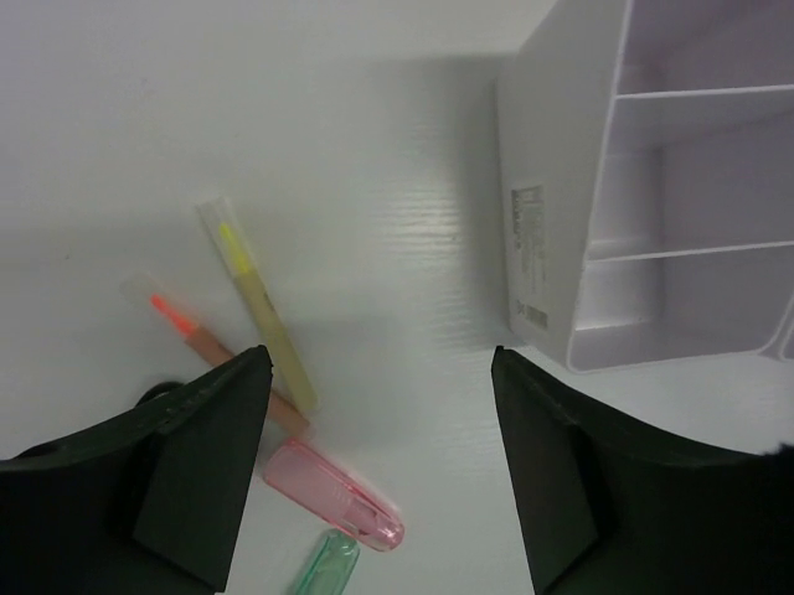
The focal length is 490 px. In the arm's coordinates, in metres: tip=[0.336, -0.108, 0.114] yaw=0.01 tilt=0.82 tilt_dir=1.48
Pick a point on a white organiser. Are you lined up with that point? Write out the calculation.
White organiser: at (646, 110)
Where the gripper would land if lowered straight down: (365, 322)
Offset right in the picture ≈ 0.091 m
Offset up in the picture ≈ 0.080 m
Picture right, in the arm's axes = (cos(yaw), sin(yaw)) = (cos(0.01), sin(0.01)) = (1.000, 0.010)
Picture up, in the arm's axes = (-sin(yaw), cos(yaw)) = (-0.010, 1.000)
Move = offset right × picture right + offset up × picture up = 0.091 × (1.000, 0.010) + 0.080 × (-0.010, 1.000) = (0.090, 0.081) m
Goal = tip + move = (0.336, -0.108) + (0.090, 0.081) = (0.426, -0.027) m
Distance to move = √(0.090² + 0.081²) = 0.121 m
Lined up (within 0.02 m)? 0.121 ≥ 0.02, so no
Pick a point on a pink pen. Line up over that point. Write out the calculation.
Pink pen: at (307, 477)
Where the gripper would land if lowered straight down: (365, 322)
Offset right in the picture ≈ -0.032 m
Offset up in the picture ≈ -0.081 m
Picture right, in the arm's axes = (cos(yaw), sin(yaw)) = (cos(0.01), sin(0.01)) = (1.000, 0.010)
Picture up, in the arm's axes = (-sin(yaw), cos(yaw)) = (-0.010, 1.000)
Move = offset right × picture right + offset up × picture up = -0.032 × (1.000, 0.010) + (-0.081) × (-0.010, 1.000) = (-0.031, -0.081) m
Goal = tip + move = (0.336, -0.108) + (-0.031, -0.081) = (0.305, -0.189) m
Distance to move = √((-0.031)² + (-0.081)²) = 0.087 m
Lined up already (within 0.02 m)? 0.087 ≥ 0.02, so no
